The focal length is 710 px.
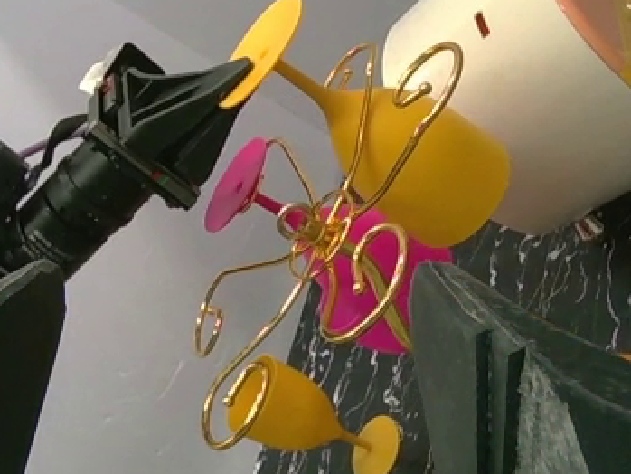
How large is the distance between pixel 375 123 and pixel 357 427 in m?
0.507

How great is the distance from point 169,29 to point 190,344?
18.78 inches

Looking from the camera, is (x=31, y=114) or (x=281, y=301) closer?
(x=31, y=114)

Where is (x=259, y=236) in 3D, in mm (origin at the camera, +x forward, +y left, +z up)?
(1092, 87, 2)

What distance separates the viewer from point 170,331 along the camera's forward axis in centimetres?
98.5

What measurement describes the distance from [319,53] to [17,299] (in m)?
0.957

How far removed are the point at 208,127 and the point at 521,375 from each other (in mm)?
333

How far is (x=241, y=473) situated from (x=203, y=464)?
5.4 centimetres

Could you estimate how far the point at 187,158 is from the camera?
16.10 inches

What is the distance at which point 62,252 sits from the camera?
445mm

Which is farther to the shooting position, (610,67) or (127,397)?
(127,397)

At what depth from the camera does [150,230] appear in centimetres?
99.6

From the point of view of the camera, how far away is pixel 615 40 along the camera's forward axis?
48.6 centimetres

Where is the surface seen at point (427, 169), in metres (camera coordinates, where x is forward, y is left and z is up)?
(0.419, -0.065, 0.040)

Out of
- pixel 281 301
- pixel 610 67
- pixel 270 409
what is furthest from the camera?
pixel 281 301

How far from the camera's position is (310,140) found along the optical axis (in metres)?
1.185

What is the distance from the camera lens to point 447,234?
444mm

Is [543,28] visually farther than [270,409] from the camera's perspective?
No

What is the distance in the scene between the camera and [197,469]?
38.13 inches

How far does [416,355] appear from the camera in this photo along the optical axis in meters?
0.145

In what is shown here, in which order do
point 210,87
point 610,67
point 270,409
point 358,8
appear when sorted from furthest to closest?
point 358,8, point 270,409, point 610,67, point 210,87

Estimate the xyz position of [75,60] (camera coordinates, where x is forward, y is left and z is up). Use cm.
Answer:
(97.8, 34.2, 25.0)

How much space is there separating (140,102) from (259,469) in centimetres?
66.0
